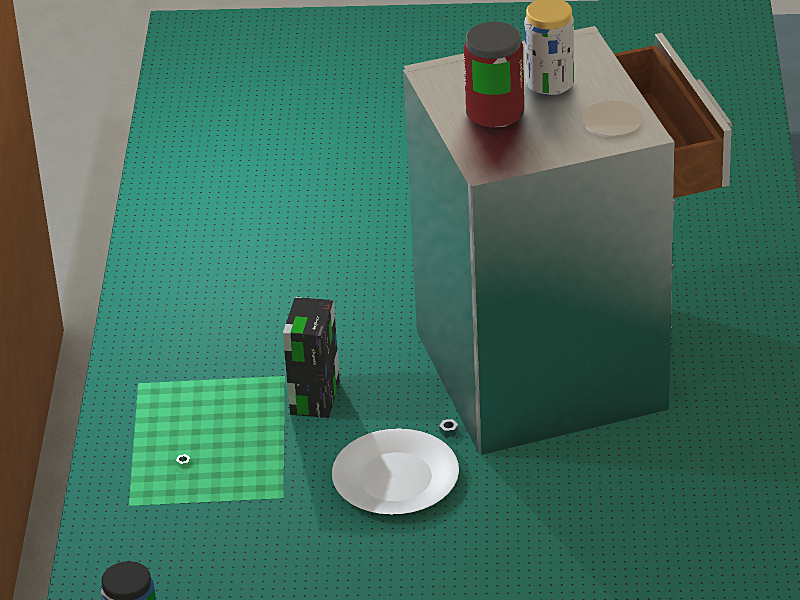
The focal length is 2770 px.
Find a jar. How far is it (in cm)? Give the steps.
Pixel: (549, 47)
Edge pixels: (525, 47), (573, 47)
Apparent size = 573 − 525 = 48 px
Physical size ≈ 7.1 cm
Depth = focal length × physical size / apparent size = 2770 × 7.1 / 48 = 409.7 cm
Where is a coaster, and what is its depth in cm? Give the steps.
Pixel: (612, 119)
Edge pixels: (582, 119), (642, 119)
Apparent size = 642 − 582 = 60 px
Physical size ≈ 8.8 cm
Depth = focal length × physical size / apparent size = 2770 × 8.8 / 60 = 406.3 cm
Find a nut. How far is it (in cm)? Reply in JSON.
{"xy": [448, 428], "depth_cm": 434.1}
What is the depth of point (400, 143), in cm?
497.4
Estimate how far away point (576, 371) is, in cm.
426.6
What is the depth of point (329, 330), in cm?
434.3
